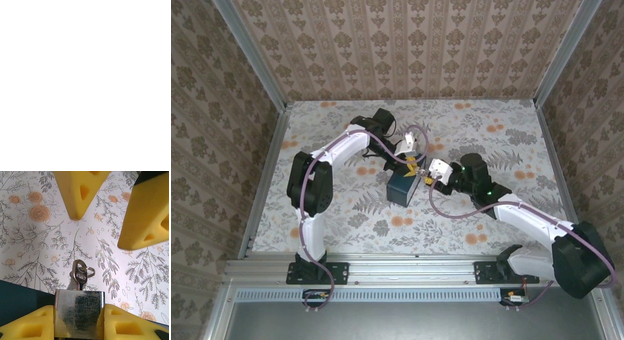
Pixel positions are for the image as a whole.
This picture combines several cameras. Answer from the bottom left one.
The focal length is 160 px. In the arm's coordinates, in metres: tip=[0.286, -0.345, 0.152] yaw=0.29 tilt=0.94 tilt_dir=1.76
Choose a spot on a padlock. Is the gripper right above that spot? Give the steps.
Padlock: at (79, 309)
Spot straight below the gripper: (78, 313)
Error right in the image: about -0.001 m
Error up in the image: about 0.000 m
Image right, in the arm's axes = (cos(yaw), sin(yaw)) = (cos(0.29), sin(0.29)) = (0.958, 0.286)
Image up, in the arm's axes = (-sin(yaw), cos(yaw)) = (-0.286, 0.958)
Move = error right * image right + error up * image up = -0.001 * (0.958, 0.286) + 0.000 * (-0.286, 0.958) = (-0.001, 0.000) m
Target = tip + move = (0.286, -0.345) + (-0.001, 0.000) = (0.285, -0.345) m
Length of the move = sqrt((-0.001)^2 + 0.000^2) = 0.001 m
Lined up (within 0.02 m)? 0.001 < 0.02, so yes
